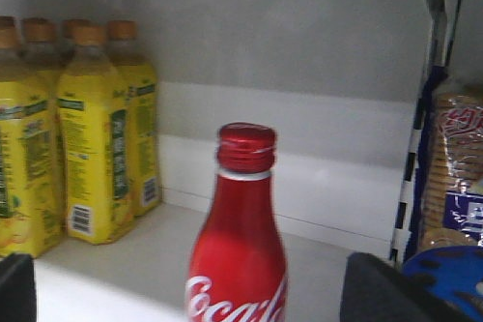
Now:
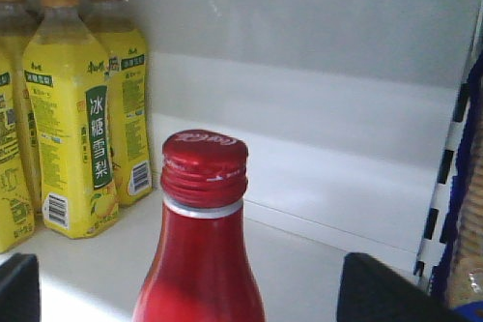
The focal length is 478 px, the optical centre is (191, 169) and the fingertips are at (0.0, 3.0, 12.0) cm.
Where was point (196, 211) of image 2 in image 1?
[242, 175]
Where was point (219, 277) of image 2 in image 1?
[258, 224]
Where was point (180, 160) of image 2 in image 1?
[232, 139]
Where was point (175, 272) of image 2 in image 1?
[226, 222]
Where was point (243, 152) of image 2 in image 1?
[273, 135]
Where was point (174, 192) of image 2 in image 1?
[227, 163]
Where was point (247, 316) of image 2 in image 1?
[276, 255]
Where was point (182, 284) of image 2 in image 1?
[231, 230]
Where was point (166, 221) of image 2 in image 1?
[220, 186]
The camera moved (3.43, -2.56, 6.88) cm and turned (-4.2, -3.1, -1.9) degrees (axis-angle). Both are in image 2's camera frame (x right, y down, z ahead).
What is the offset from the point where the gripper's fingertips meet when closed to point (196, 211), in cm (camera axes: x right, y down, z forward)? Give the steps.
Same point in image 1: (242, 175)
Lens distortion: small
Without the rotation = (242, 175) rotated by (4.2, 3.1, 1.9) degrees = (269, 142)
Disparity in x = 269 - 196 = 73 px
Pixels from centre = 269 - 191 = 78 px
Depth = (focal length · move right - pixels from centre · move ahead) / disparity = (478 · 3.43 - 78 · 6.88) / 73 = (1639.54 - 536.64) / 73 = 1102.9 / 73 = 15.1 cm
Right of the camera = (x - centre x) · depth / focal length = (196 - 191) · 15.1 / 478 = 0.2 cm
Down from the camera = (y - centre y) · depth / focal length = (211 - 169) · 15.1 / 478 = 1.3 cm
From the fingertips = (right, down, depth) - fingertips = (0.2, 1.3, 15.1) - (0.0, 3.0, 12.0) = (0.2, -1.7, 3.1) cm
Between the fingers? no
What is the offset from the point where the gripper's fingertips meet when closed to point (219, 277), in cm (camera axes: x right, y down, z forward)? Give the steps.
Same point in image 1: (258, 224)
Lens distortion: small
Without the rotation = (258, 224) rotated by (4.2, 3.1, 1.9) degrees = (283, 192)
Disparity in y = 192 - 277 = -85 px
Pixels from centre = 192 - 169 = 23 px
Depth = (focal length · move down - pixels from centre · move ahead) / disparity = (478 · (-2.56) - 23 · 6.88) / (-85) = (-1223.68 - 158.24) / (-85) = -1381.92 / (-85) = 16.3 cm
Right of the camera = (x - centre x) · depth / focal length = (219 - 191) · 16.3 / 478 = 1.0 cm
Down from the camera = (y - centre y) · depth / focal length = (277 - 169) · 16.3 / 478 = 3.7 cm
From the fingertips = (right, down, depth) - fingertips = (1.0, 3.7, 16.3) - (0.0, 3.0, 12.0) = (1.0, 0.7, 4.3) cm
Between the fingers? no
